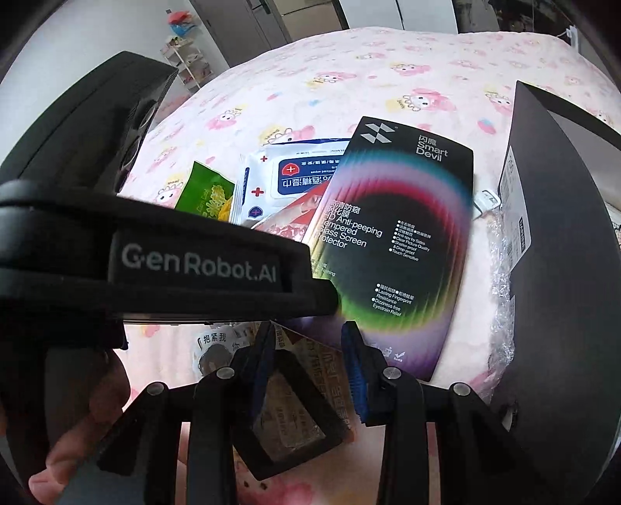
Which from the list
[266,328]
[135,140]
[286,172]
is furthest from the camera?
[286,172]

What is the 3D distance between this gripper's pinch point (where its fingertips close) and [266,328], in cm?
2.6

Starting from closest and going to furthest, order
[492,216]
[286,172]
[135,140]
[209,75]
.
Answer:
1. [135,140]
2. [492,216]
3. [286,172]
4. [209,75]

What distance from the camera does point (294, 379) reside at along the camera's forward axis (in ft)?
0.485

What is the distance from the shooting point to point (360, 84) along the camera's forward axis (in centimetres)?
32.0

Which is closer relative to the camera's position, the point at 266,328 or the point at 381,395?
the point at 381,395

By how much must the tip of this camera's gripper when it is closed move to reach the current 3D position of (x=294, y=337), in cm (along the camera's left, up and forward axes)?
(1.1, -1.1, 3.1)

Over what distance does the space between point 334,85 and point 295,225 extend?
0.348m

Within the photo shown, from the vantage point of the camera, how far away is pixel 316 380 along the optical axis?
14.6 centimetres

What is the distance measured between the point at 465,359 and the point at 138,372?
0.302 m

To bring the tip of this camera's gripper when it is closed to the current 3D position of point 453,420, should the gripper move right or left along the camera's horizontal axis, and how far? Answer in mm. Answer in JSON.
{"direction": "right", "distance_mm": 44}

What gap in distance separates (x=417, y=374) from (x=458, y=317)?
50 mm

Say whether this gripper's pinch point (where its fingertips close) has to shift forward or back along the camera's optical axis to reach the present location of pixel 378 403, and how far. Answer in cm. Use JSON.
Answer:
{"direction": "back", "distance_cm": 6.1}

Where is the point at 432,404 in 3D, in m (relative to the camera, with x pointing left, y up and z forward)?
(-0.042, -0.047, 0.065)

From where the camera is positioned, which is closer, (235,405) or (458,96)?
(235,405)

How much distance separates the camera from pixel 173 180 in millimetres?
344

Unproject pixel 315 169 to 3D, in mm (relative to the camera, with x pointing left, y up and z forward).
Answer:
(-6, 91, 211)

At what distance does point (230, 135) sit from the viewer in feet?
1.172

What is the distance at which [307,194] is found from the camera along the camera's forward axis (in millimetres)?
195

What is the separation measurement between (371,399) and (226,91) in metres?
0.822

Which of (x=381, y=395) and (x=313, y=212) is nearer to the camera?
(x=381, y=395)

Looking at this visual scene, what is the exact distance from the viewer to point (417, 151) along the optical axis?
0.167m

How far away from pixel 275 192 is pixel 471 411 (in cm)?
20.7

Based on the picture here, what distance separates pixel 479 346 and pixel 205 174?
0.303m

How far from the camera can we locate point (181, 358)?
0.188 m

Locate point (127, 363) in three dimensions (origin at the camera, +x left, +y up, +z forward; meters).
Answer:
(0.215, -0.113, 0.207)

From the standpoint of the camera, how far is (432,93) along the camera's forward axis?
10.10 inches
